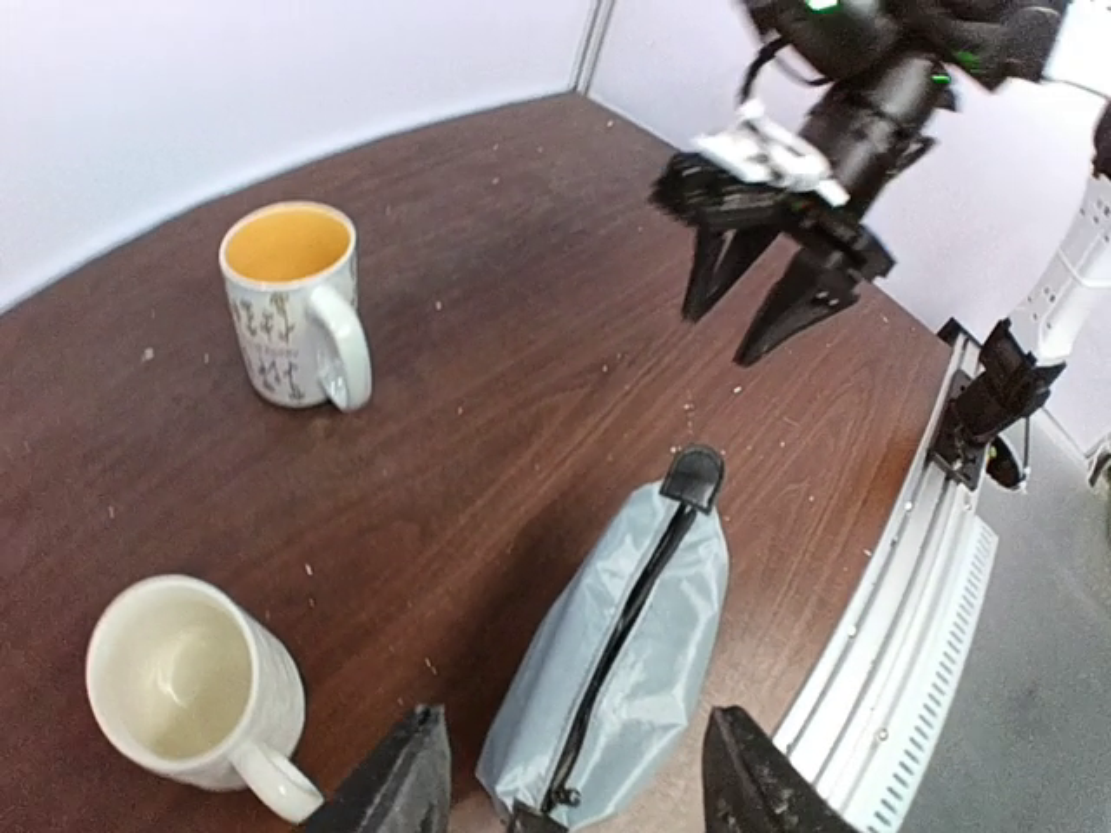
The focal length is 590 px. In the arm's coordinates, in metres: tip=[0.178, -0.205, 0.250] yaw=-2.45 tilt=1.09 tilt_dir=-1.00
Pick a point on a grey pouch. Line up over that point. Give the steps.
Grey pouch: at (599, 703)
Spot straight below the gripper: (491, 779)
Offset right in the image: about 0.046 m
Offset up in the image: about 0.037 m
Image right, in the arm's axes = (cos(yaw), sin(yaw)) = (cos(-2.45), sin(-2.45)) = (-0.770, -0.638)
Image up, in the arm's axes = (-sin(yaw), cos(yaw)) = (0.638, -0.770)
Move = offset right * image right + offset up * image up = 0.046 * (-0.770, -0.638) + 0.037 * (0.638, -0.770) = (-0.012, -0.058) m
New position = tip + move = (0.178, -0.205) + (-0.012, -0.058) = (0.166, -0.263) m
Distance to move = sqrt((-0.012)^2 + (-0.058)^2) = 0.059 m
Already lined up (within 0.02 m)? 0.059 >= 0.02, so no
